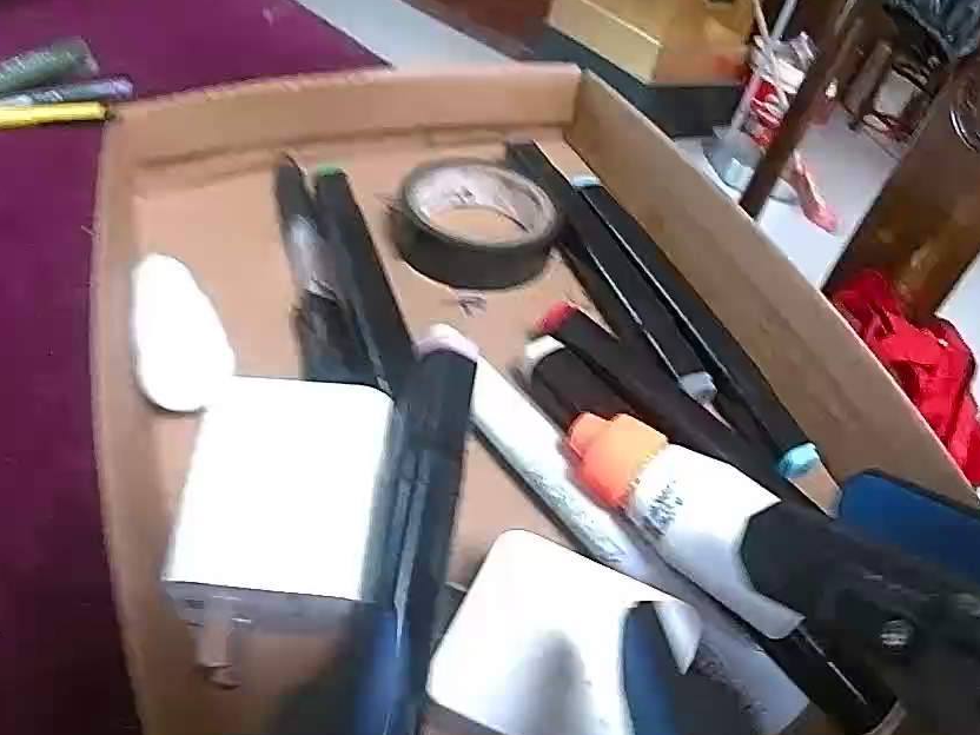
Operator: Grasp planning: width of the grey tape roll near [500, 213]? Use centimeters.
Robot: approximately 5.7cm
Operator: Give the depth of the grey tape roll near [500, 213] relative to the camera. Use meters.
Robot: approximately 0.272m
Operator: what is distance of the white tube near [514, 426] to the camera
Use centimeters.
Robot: approximately 19.4cm
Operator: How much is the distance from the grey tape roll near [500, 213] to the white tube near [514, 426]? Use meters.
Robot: approximately 0.114m
